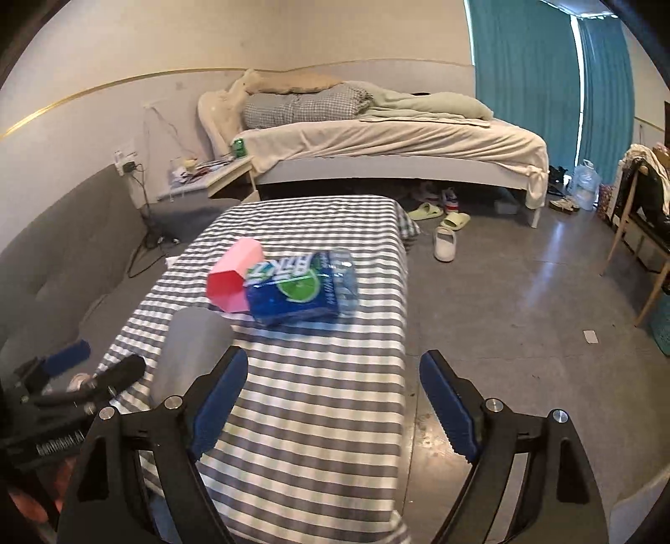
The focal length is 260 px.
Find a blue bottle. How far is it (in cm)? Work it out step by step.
Location: (308, 286)
Endpoints: (246, 294), (356, 280)
Span in pixels = √((356 − 246)² + (294 − 280)²) = 111 px
Physical span ≈ 10.8 cm
Distance = focal length × physical span / span in pixels = 260 × 10.8 / 111 = 25.3 cm
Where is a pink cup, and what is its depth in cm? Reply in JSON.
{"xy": [226, 293], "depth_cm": 28.9}
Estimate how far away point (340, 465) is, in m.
0.162
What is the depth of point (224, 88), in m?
1.438
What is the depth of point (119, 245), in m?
0.797
